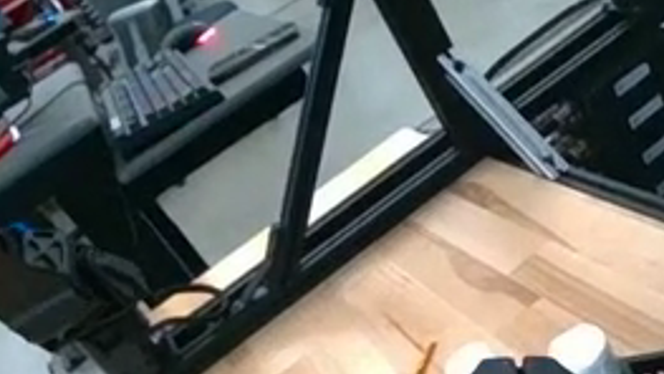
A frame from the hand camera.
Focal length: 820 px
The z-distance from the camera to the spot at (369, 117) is 125.0 inches.
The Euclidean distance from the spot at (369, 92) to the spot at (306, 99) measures 107.8 inches.
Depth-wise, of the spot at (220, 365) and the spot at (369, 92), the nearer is the spot at (220, 365).
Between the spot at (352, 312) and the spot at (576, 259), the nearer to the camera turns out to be the spot at (576, 259).
